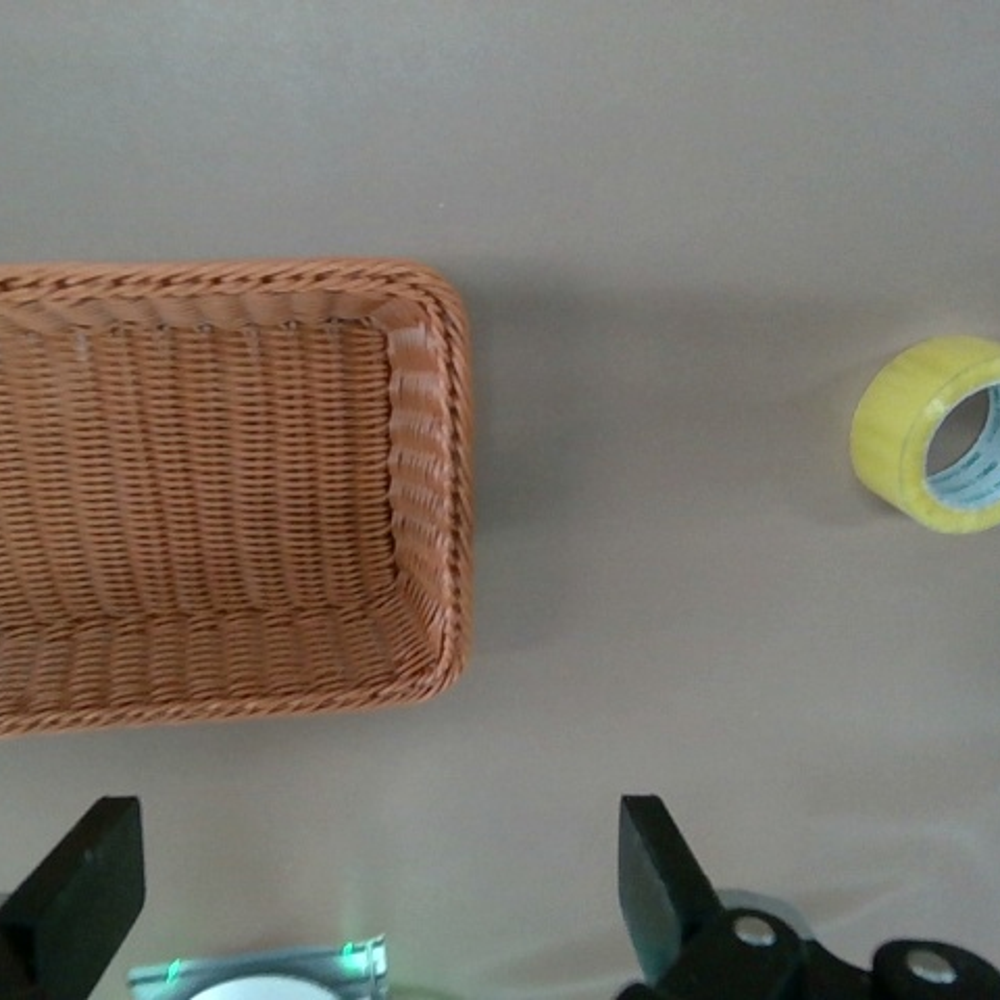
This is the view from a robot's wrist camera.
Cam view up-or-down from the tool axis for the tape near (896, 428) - Up
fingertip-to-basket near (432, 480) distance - 0.270 metres
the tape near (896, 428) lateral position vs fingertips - 0.273 metres right
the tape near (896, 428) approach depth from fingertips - 0.299 metres
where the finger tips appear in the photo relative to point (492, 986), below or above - Above
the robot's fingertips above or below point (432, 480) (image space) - Below
